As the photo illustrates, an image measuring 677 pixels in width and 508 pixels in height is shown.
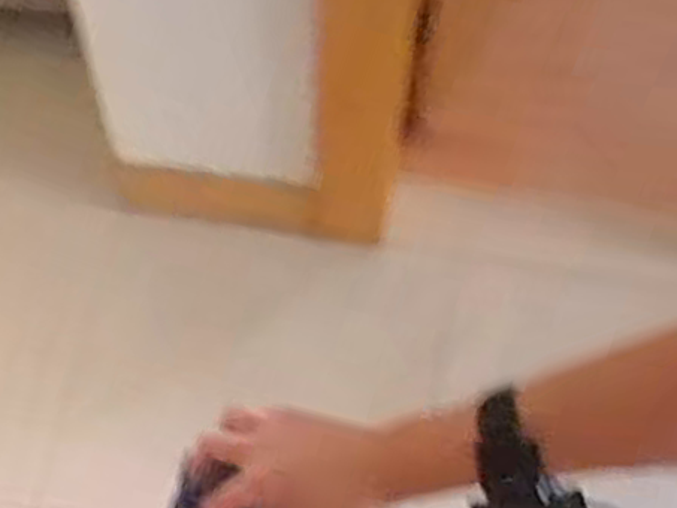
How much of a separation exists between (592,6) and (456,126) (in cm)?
33.3

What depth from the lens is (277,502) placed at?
1.979ft

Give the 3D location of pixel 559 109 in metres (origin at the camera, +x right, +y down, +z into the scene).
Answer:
(0.409, -0.261, 1.939)

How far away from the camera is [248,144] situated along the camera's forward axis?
1.727 metres

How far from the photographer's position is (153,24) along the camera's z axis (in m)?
1.532

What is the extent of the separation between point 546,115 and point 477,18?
0.245 meters

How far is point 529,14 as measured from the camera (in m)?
1.864

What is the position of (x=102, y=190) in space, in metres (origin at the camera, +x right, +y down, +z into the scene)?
(-0.410, -0.109, 1.704)

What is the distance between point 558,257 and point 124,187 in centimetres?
73.5

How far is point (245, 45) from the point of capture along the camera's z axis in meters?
1.650

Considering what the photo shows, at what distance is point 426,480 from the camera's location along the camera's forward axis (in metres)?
0.600

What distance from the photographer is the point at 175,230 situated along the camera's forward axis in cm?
174.9

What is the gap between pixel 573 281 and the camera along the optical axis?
5.369ft

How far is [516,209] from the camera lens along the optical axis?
1824mm

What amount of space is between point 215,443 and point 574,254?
1.109 meters

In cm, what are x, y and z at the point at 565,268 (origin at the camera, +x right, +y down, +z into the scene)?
(36.4, 2.8, 163.6)
